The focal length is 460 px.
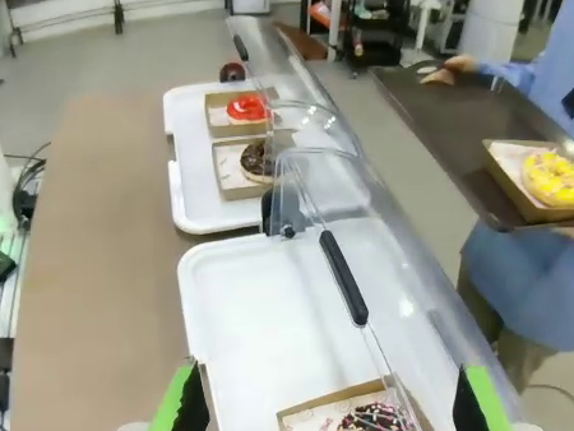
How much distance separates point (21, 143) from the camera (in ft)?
7.856

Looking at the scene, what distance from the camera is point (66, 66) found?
10.328 ft

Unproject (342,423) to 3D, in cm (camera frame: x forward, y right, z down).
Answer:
(42.6, 5.4, 20.8)

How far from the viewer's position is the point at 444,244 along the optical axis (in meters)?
1.859

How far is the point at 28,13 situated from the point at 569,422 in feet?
15.760

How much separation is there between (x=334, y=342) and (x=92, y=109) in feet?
2.504

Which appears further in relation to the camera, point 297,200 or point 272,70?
point 272,70

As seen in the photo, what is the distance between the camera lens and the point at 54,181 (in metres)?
0.771

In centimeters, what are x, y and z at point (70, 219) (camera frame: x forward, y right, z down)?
(69.6, -35.2, 0.3)

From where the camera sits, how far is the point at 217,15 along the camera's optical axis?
3885 millimetres

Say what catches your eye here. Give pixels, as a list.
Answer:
- yellow donut (555, 176)
- flat dark tray (434, 119)

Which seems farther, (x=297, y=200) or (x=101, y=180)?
(x=101, y=180)

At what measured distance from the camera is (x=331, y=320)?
0.561 meters

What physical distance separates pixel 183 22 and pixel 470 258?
3664 millimetres

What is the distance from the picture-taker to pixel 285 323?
558 millimetres

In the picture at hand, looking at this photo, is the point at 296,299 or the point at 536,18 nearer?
the point at 296,299

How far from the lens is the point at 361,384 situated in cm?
46.4

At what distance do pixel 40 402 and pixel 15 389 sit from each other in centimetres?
4.2
